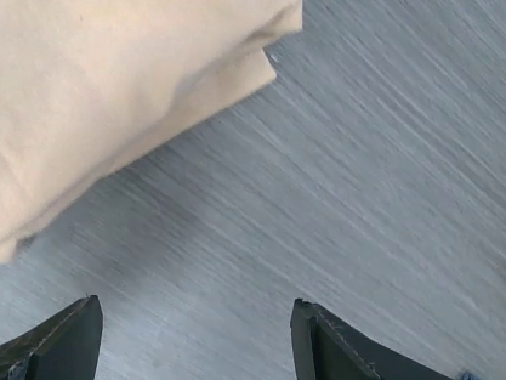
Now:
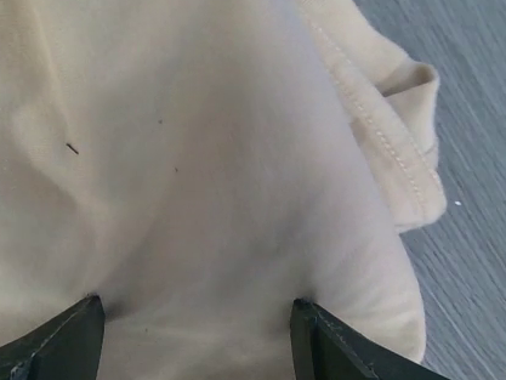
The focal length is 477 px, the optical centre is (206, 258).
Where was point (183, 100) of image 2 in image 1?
out of view
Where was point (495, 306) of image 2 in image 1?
[402, 41]
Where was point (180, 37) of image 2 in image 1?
out of view
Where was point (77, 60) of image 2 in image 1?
out of view
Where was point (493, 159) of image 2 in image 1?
out of view
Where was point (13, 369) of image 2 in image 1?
on the gripper
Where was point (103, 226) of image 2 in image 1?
out of view
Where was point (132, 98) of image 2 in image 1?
out of view
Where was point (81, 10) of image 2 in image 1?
out of view
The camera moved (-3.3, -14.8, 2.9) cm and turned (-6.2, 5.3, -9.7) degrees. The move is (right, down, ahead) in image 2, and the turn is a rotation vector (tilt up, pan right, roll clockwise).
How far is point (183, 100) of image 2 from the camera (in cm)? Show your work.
In image 1: out of view, so can't triangulate
Depth by eye ≈ 11.7 cm
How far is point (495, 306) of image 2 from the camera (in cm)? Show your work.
In image 1: (402, 41)
Lens distortion: small
Without the rotation = (402, 41) rotated by (6.2, -5.3, 9.7) degrees = (399, 19)
Shift in y = 19 − 306 = -287 px
Pixels from centre = 19 − 258 = -239 px
Depth = (focal length × move down − pixels from centre × move ahead) ÷ shift = (477 × (-14.8) − (-239) × 2.9) ÷ (-287) = (-7059.6 − (-693.1)) ÷ (-287) = -6366.5 ÷ (-287) = 22.2 cm
